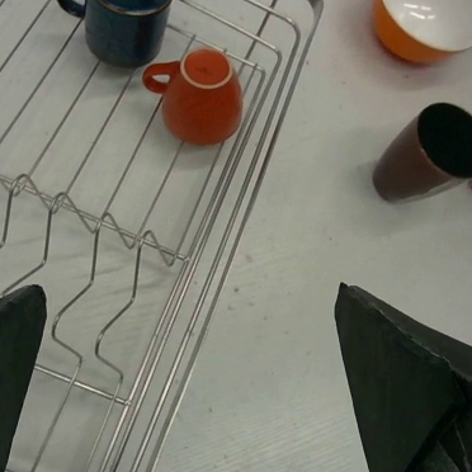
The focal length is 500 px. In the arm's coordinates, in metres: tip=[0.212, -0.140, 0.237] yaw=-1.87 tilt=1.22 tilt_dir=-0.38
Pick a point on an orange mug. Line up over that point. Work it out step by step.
Orange mug: pixel (201, 93)
Going straight down, the gripper lands at: (125, 383)
Gap right in the picture: about 0.033 m
Gap up in the picture: about 0.191 m
Picture right, in the arm's axes = (cos(yaw), sin(yaw)) = (cos(-1.87), sin(-1.87)) = (-0.295, -0.956)
Picture up, in the arm's axes = (-sin(yaw), cos(yaw)) = (0.956, -0.295)
Move = gap right * picture right + gap up * picture up = 0.033 * (-0.295, -0.956) + 0.191 * (0.956, -0.295) = (0.173, -0.088) m
Goal = tip + move = (0.212, -0.140) + (0.173, -0.088) = (0.385, -0.228) m
Length of the move = sqrt(0.173^2 + (-0.088)^2) = 0.194 m
Lined up already (within 0.02 m)? 0.194 >= 0.02, so no
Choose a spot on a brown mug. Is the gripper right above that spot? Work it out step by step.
Brown mug: pixel (440, 150)
Going straight down, the gripper lands at: (125, 383)
Gap right in the picture: about 0.253 m
Gap up in the picture: about 0.194 m
Picture right, in the arm's axes = (cos(yaw), sin(yaw)) = (cos(-1.87), sin(-1.87)) = (-0.295, -0.956)
Picture up, in the arm's axes = (-sin(yaw), cos(yaw)) = (0.956, -0.295)
Move = gap right * picture right + gap up * picture up = 0.253 * (-0.295, -0.956) + 0.194 * (0.956, -0.295) = (0.111, -0.299) m
Goal = tip + move = (0.212, -0.140) + (0.111, -0.299) = (0.323, -0.439) m
Length of the move = sqrt(0.111^2 + (-0.299)^2) = 0.319 m
Lined up (within 0.02 m)? 0.319 >= 0.02, so no
